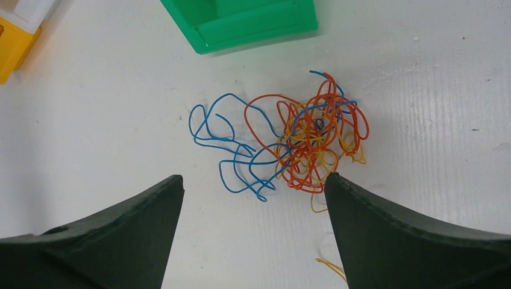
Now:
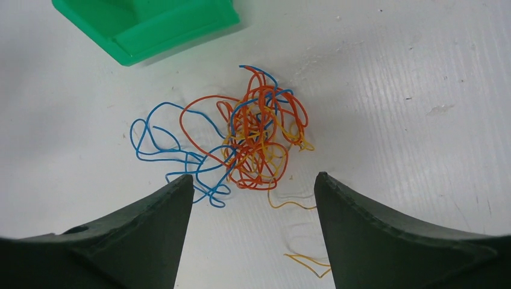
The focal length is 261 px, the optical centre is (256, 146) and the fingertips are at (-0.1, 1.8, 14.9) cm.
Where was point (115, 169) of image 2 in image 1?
[167, 147]
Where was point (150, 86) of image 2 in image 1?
[215, 76]
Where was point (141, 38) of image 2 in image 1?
[221, 30]
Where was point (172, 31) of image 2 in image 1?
[252, 28]
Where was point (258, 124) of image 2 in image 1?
[316, 129]
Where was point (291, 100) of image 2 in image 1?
[354, 112]
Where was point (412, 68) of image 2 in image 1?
[485, 100]
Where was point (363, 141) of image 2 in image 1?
[417, 164]
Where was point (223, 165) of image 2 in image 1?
[277, 162]
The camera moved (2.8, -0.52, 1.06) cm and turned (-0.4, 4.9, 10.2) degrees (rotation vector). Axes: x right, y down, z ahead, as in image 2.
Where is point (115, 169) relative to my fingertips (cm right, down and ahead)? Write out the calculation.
Same point in image 1: (167, 147)
Lens distortion: small
With the camera's turn undone = (167, 147) rotated by (0.4, -4.9, -10.2) degrees = (143, 163)
Parallax in x = 143 - 115 = 28 px
Pixels from centre = 143 - 256 = -113 px
Depth = (focal length × move right - pixels from centre × move ahead) / parallax = (261 × 2.8 - (-113) × 1.06) / 28 = (730.8 - (-119.78)) / 28 = 850.58 / 28 = 30.4 cm
Right of the camera = (x - centre x) × depth / focal length = (115 - 256) × 30.4 / 261 = -16.4 cm
Down from the camera = (y - centre y) × depth / focal length = (169 - 146) × 30.4 / 261 = 2.7 cm
From the fingertips = (right, down, depth) - fingertips = (-16.4, 2.7, 30.4) - (-0.1, 1.8, 14.9) = (-16.3, 0.9, 15.5) cm
Is that point where the fingertips would close? no
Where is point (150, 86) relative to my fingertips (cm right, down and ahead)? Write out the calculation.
Same point in image 1: (215, 76)
Lens distortion: small
With the camera's turn undone = (215, 76) rotated by (0.4, -4.9, -10.2) degrees = (180, 83)
Parallax in x = 180 - 150 = 30 px
Pixels from centre = 180 - 256 = -76 px
Depth = (focal length × move right - pixels from centre × move ahead) / parallax = (261 × 2.8 - (-76) × 1.06) / 30 = (730.8 - (-80.56)) / 30 = 811.36 / 30 = 27.0 cm
Right of the camera = (x - centre x) × depth / focal length = (150 - 256) × 27.0 / 261 = -11.0 cm
Down from the camera = (y - centre y) × depth / focal length = (86 - 146) × 27.0 / 261 = -6.2 cm
From the fingertips = (right, down, depth) - fingertips = (-11.0, -6.2, 27.0) - (-0.1, 1.8, 14.9) = (-10.9, -8.0, 12.1) cm
Is that point where the fingertips would close? no
